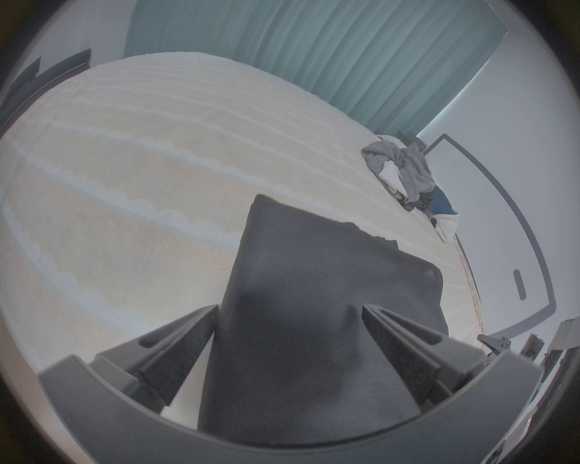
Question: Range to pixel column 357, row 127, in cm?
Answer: 77.7

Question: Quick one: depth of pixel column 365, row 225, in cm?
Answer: 21.9

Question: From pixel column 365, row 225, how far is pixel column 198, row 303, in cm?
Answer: 22.4

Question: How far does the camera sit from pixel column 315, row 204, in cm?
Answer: 18.8

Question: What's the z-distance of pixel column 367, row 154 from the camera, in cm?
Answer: 41.7

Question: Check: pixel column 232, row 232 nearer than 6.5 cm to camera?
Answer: nope

